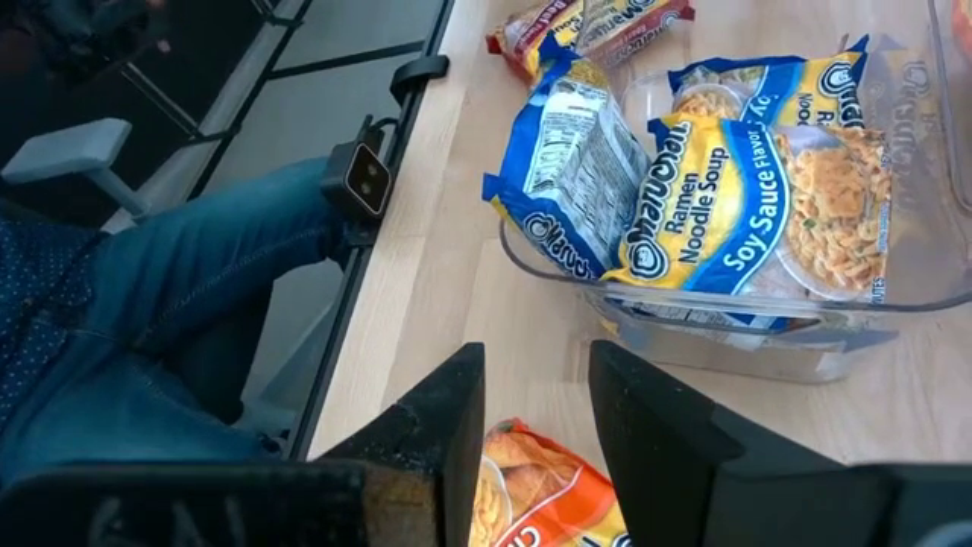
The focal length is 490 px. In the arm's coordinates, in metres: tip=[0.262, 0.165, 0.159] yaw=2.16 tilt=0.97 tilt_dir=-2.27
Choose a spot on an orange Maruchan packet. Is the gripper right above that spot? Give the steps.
Orange Maruchan packet: at (544, 506)
Going straight down, the gripper lands at: (637, 482)
Gap right in the image ~ -0.035 m
Gap up in the image ~ -0.014 m
Image right, in the arm's axes = (cos(yaw), sin(yaw)) = (cos(2.16), sin(2.16)) = (-0.556, 0.831)
Image up, in the arm's axes = (-sin(yaw), cos(yaw)) = (-0.831, -0.556)
Move = gap right * image right + gap up * image up = -0.035 * (-0.556, 0.831) + (-0.014) * (-0.831, -0.556) = (0.031, -0.021) m
New position = tip + move = (0.262, 0.165) + (0.031, -0.021) = (0.293, 0.144) m
Distance to move = sqrt(0.031**2 + (-0.021)**2) = 0.037 m
Lined up (within 0.02 m)? 0.037 >= 0.02, so no
